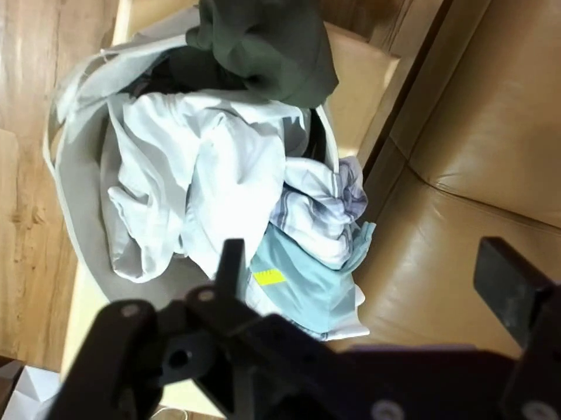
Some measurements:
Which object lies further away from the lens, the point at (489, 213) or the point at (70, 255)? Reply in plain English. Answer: In this photo, of the point at (489, 213) and the point at (70, 255), the more distant one is the point at (70, 255).
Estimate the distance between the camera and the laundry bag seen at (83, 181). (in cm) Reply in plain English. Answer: Seen from the camera, the laundry bag seen at (83, 181) lies at a depth of 52.1 centimeters.
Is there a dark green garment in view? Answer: yes
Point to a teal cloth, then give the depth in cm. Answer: (310, 286), 53.6 centimeters
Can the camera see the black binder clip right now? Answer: no
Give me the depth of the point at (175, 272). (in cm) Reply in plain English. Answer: The distance between the lens and the point at (175, 272) is 65.8 centimeters.
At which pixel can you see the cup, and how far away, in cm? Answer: I'd need a view that shows the cup, and this one doesn't.
